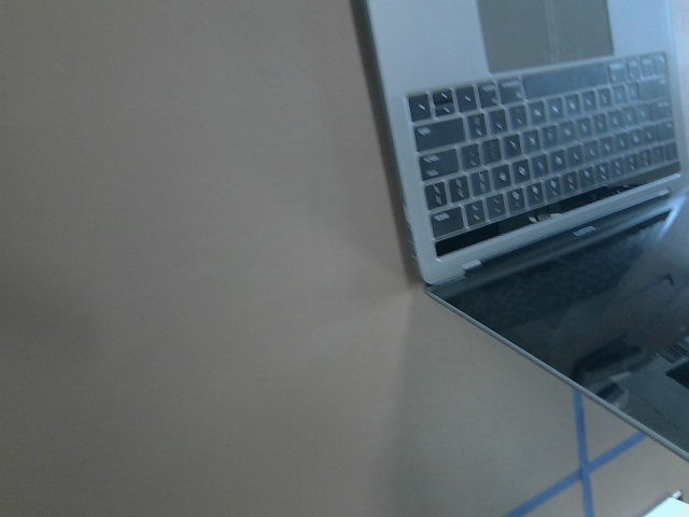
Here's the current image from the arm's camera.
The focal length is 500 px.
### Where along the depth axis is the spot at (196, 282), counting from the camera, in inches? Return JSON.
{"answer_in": 10.2}

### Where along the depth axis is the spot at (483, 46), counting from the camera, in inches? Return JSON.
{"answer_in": 13.1}

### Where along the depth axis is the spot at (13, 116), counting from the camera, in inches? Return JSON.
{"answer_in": 8.7}

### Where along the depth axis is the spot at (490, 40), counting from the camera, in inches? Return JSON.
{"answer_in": 13.2}

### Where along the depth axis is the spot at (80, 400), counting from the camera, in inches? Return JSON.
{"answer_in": 9.3}

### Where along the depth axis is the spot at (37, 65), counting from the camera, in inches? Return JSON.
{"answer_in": 8.8}

